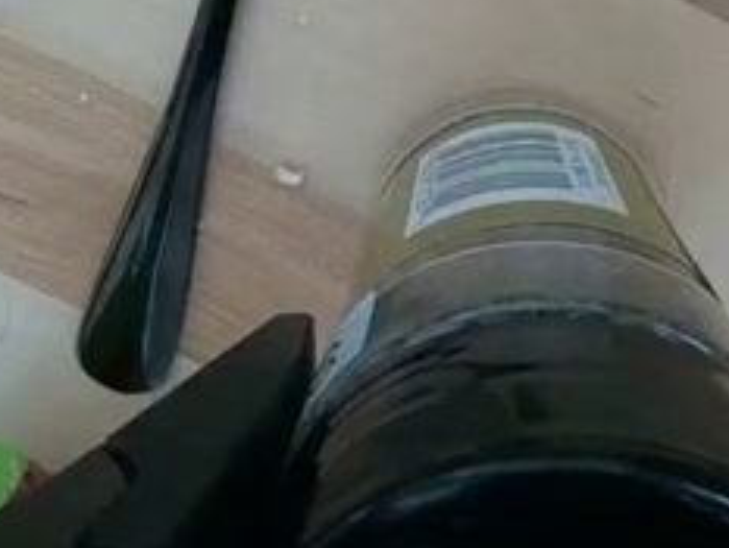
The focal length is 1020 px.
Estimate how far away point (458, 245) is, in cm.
9.6
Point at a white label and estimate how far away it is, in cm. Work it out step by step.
Pixel: (524, 161)
Edge pixels: (418, 184), (605, 165)
Apparent size = √((605 - 418)² + (184 - 165)²) = 188 px
True size ≈ 2.2 cm
Depth = focal length · true size / apparent size = 1020 · 2.2 / 188 = 11.9 cm
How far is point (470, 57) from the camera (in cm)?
15.6
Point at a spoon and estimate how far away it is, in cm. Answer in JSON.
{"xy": [132, 355], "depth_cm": 17.4}
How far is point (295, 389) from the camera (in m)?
0.088
